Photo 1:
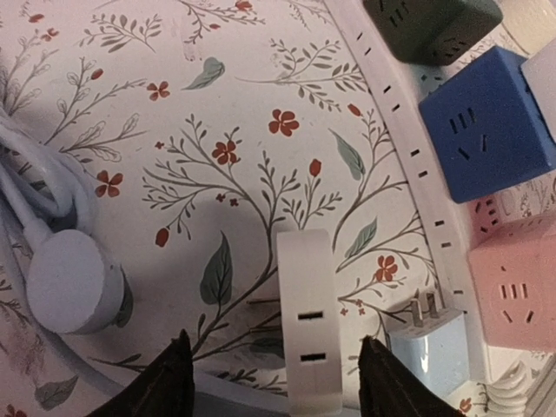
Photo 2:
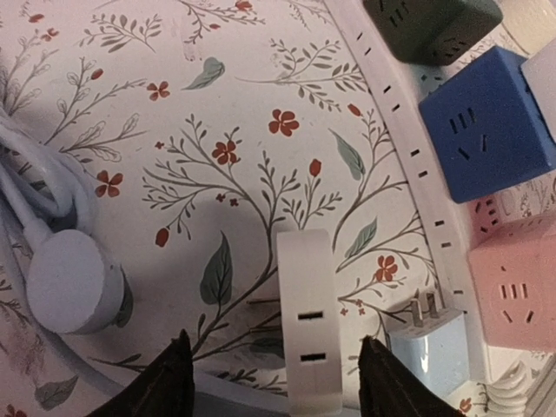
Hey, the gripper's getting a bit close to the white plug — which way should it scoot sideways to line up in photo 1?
left
